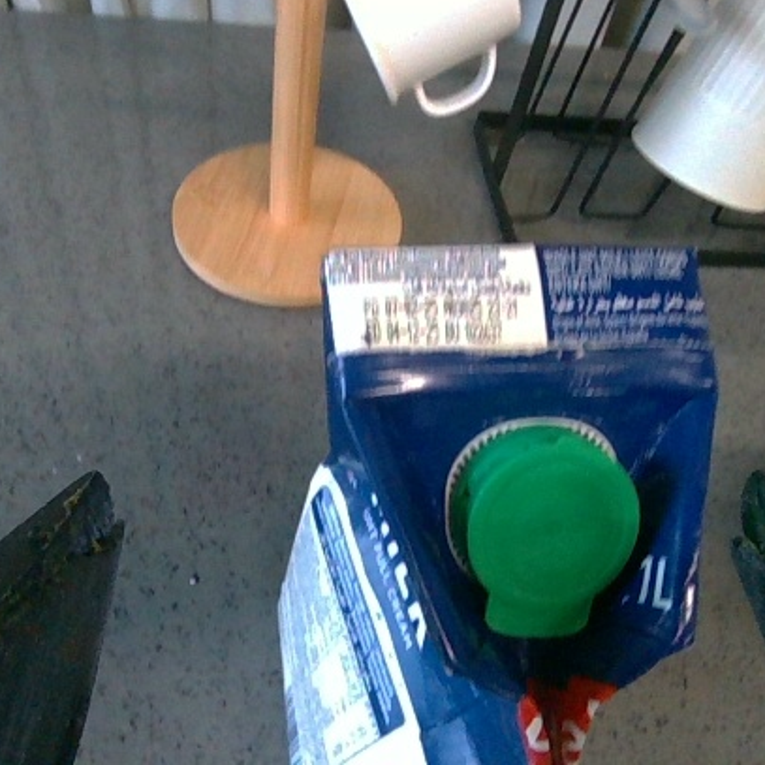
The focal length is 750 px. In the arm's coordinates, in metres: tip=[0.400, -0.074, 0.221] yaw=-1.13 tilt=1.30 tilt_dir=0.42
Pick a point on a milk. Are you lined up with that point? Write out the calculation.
Milk: pixel (515, 483)
Going straight down, the gripper lands at: (388, 557)
Gap right in the picture ~ 0.019 m
Gap up in the picture ~ 0.008 m
Picture right, in the arm's axes = (cos(yaw), sin(yaw)) = (cos(-1.13), sin(-1.13)) = (0.427, -0.904)
Picture up, in the arm's axes = (-sin(yaw), cos(yaw)) = (0.904, 0.427)
Move = gap right * picture right + gap up * picture up = 0.019 * (0.427, -0.904) + 0.008 * (0.904, 0.427) = (0.015, -0.014) m
Goal = tip + move = (0.400, -0.074) + (0.015, -0.014) = (0.415, -0.088) m
Distance to move = sqrt(0.015**2 + (-0.014)**2) = 0.021 m
Lined up (within 0.02 m)? 0.021 >= 0.02, so no
